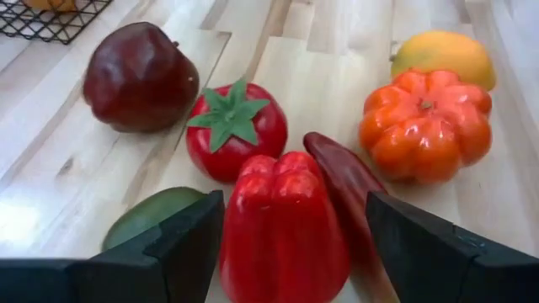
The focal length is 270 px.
1. If this picture were projected onto a translucent screen, which side would the yellow-orange toy lemon be on for someone watching from behind it: right or left?
a. left b. right
a
2. As a shutter curtain closes across the frame starting from the right, which is hidden last, the orange ribbed toy pumpkin or the green leafy cap at (235,128)?
a. the orange ribbed toy pumpkin b. the green leafy cap
b
3. Looking from the camera, where would a wedge on the orange ribbed toy pumpkin stop it from drifting sideways into the green leafy cap at (235,128), right or left?
a. left b. right
a
4. If sunlight bounced off a mirror at the yellow-orange toy lemon and landed on the long dark-red chilli, which way in the frame would the reflected light travel, right or left?
a. left b. right
a
5. Suppose you trimmed away the right half of the picture. Would most of the green oval toy fruit at (150,215) remain?
a. no b. yes
b
6. If the green oval toy fruit at (150,215) slid sideways at a constant speed, which way, right or left, would get it out of the photo sooner?
a. right b. left
b
